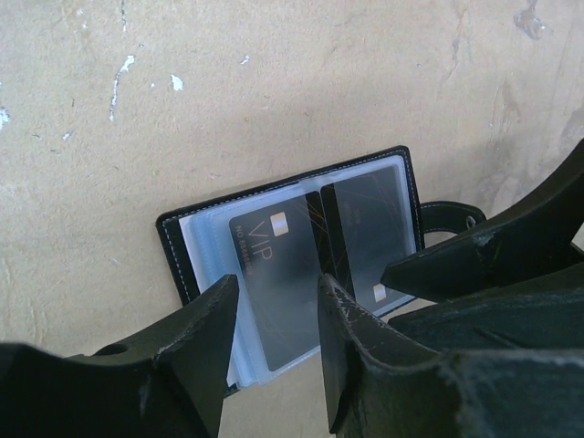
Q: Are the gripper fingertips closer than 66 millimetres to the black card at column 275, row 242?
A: Yes.
